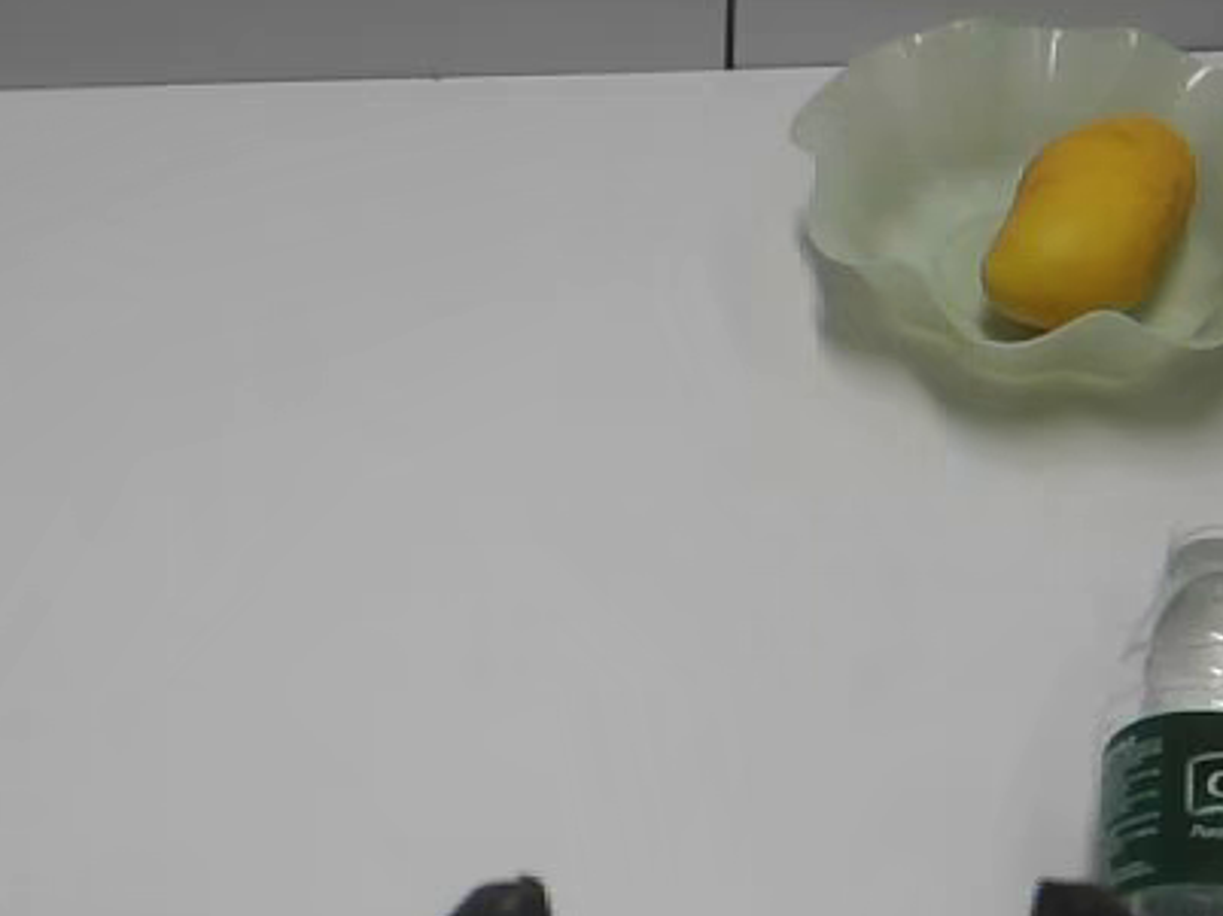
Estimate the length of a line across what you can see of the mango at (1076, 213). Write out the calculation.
Real size ≈ 6.1 cm
Opposite edges: (1021, 186), (1168, 260)
Size in pixels = √((1168 - 1021)² + (260 - 186)²) = 165 px
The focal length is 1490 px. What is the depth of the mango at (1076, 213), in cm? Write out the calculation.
Distance from the camera = focal length × real size / size in pixels = 1490 × 6.1 / 165 = 55.1 cm
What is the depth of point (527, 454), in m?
0.52
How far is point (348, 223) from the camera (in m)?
0.61
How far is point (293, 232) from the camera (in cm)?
60.4
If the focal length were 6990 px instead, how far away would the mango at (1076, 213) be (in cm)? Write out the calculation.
Distance from the camera = focal length × real size / size in pixels = 6990 × 6.1 / 165 = 258.4 cm
